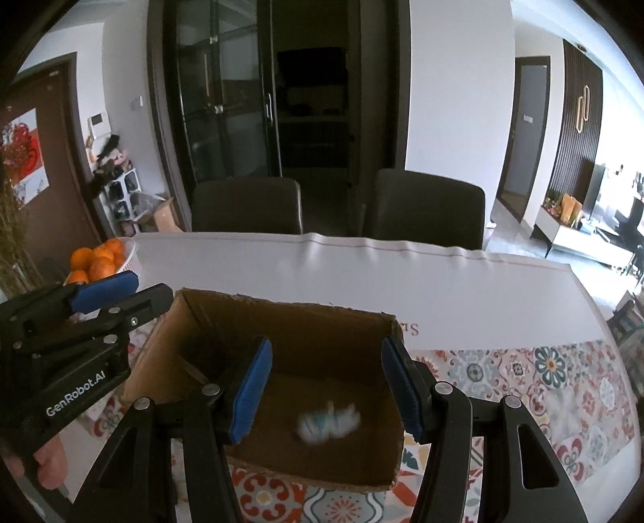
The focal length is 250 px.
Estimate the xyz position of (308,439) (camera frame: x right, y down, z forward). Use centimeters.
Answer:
(-2.0, 19.3, 24.9)

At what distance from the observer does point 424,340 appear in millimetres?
360

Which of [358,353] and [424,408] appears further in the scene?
[358,353]

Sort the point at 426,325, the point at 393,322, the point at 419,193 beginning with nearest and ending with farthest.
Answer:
the point at 393,322 → the point at 426,325 → the point at 419,193

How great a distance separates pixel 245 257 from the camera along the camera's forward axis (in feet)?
1.753

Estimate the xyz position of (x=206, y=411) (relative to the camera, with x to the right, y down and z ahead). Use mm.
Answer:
(-37, 42, 62)

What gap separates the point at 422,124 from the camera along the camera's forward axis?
1.011 metres

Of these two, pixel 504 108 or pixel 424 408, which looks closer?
pixel 424 408

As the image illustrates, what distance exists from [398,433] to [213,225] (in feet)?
2.272

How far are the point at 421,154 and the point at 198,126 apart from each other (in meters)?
1.375

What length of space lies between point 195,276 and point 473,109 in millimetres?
1408

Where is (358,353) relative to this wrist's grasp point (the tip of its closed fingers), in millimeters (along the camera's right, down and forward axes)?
(34, 45, 127)

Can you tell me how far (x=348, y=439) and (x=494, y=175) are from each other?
1494mm

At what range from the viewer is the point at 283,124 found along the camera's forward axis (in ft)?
7.675

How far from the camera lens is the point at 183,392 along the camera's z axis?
22.6 cm

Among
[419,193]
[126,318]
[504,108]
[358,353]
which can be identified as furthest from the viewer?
[504,108]

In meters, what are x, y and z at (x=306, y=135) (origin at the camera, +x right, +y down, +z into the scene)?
(-0.209, -1.559, 2.412)

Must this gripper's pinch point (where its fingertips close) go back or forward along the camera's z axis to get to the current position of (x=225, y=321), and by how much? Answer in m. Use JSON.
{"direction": "forward", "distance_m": 0.124}

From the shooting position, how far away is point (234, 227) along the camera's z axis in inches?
25.64

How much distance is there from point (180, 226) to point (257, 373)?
1.940 m

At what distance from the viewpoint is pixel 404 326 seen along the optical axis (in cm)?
38.3

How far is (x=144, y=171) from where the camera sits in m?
1.348

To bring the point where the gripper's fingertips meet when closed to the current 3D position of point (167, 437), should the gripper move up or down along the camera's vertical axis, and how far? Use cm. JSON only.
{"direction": "down", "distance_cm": 1.8}

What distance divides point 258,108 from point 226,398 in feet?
4.998

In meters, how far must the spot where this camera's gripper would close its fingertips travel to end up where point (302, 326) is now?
0.115

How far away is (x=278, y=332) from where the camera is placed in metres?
0.252

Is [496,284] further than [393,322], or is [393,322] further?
[496,284]
